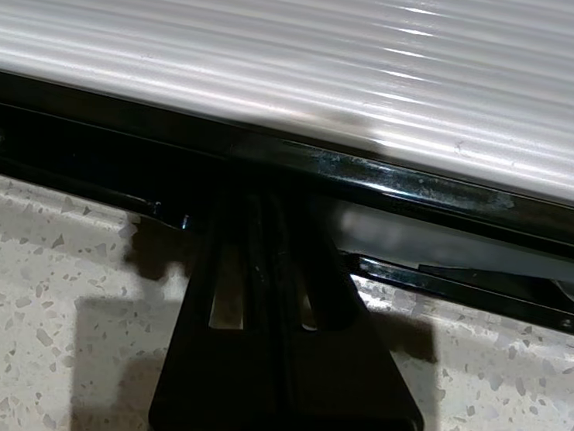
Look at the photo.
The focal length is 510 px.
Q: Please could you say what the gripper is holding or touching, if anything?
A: Possibly the black edge; contact is unclear.
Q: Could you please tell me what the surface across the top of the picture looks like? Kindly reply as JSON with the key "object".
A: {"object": "ridged silver metallic panel"}
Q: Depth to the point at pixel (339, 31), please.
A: 10.9 centimetres
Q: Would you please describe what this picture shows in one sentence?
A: A black gripper reaches up from the bottom of the view towards a black-edged, ridged silver panel, above a pale speckled floor.
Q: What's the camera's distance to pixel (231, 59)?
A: 10.7 centimetres
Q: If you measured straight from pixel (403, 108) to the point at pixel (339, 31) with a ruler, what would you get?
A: 2.2 centimetres
